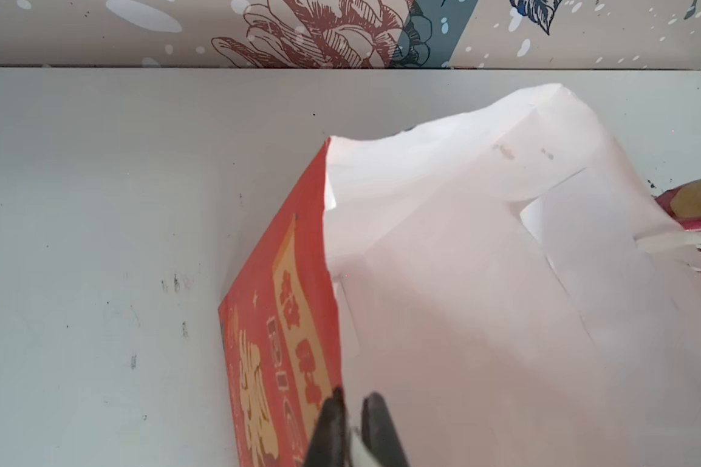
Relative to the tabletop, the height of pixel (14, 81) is 0 cm.
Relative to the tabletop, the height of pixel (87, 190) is 0 cm.
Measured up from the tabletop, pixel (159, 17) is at 5 cm.
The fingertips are 27 cm off the tabletop.
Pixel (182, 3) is 6 cm above the tabletop.
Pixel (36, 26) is 3 cm above the tabletop.
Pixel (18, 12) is 5 cm above the tabletop.
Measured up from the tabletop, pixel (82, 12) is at 5 cm.
